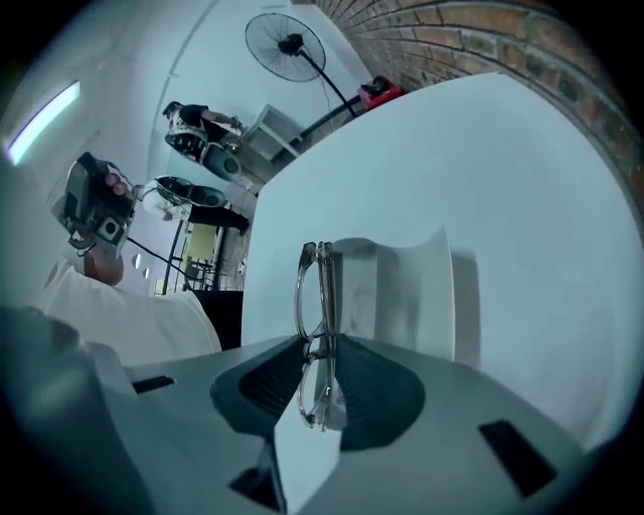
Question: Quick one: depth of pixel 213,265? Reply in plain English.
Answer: 233.6 centimetres, roughly.

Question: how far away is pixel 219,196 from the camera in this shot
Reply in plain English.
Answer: It's about 168.6 centimetres away.

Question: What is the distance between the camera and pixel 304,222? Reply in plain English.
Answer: Depth: 23.0 centimetres.

